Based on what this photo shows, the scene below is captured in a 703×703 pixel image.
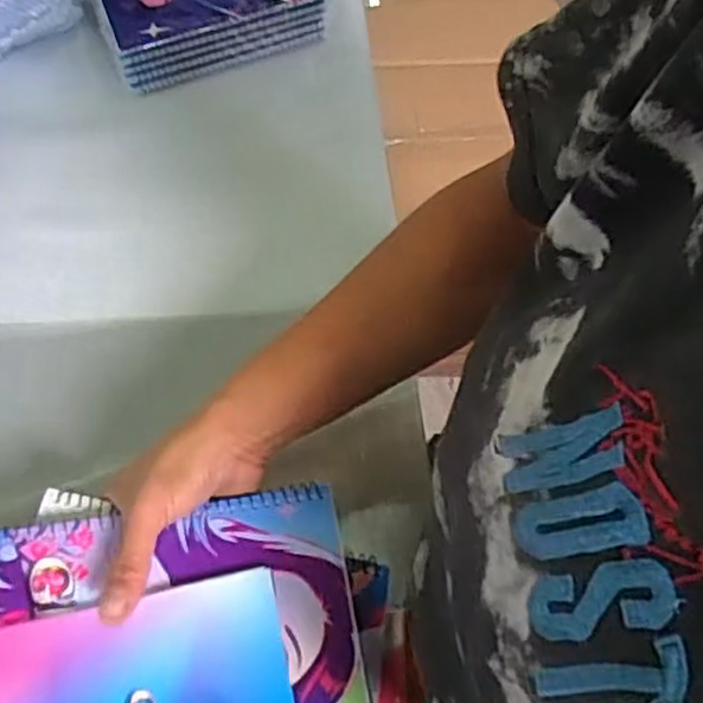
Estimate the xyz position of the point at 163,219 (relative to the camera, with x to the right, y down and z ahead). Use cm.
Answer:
(-15.2, -10.7, 57.8)

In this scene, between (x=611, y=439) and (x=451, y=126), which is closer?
(x=611, y=439)

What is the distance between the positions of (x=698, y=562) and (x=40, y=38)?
26.52 inches

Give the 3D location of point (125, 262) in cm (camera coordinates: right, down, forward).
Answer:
(-17.7, -7.0, 56.2)

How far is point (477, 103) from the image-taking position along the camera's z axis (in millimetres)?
1112

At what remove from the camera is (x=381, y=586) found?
0.432 m

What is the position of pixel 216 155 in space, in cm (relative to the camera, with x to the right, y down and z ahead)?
(-11.3, -16.5, 59.7)

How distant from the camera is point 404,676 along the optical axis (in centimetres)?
42.6

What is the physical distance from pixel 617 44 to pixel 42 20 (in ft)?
1.800

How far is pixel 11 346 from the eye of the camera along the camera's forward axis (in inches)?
21.03

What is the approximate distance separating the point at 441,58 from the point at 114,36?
0.696 meters

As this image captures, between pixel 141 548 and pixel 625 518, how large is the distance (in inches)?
10.01

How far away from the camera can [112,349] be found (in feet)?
1.764

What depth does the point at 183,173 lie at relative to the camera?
0.596 m

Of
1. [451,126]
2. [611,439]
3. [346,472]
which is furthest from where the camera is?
[451,126]

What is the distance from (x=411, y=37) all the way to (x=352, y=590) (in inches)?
39.54

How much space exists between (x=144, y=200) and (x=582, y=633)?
471mm

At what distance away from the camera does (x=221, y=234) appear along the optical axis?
576 millimetres

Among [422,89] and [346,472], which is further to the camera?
[422,89]

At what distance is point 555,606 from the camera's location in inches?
9.30

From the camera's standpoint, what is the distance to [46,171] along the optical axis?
1.939 ft

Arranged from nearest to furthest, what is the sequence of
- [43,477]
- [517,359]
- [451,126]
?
1. [517,359]
2. [43,477]
3. [451,126]

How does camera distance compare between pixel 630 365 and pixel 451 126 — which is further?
pixel 451 126
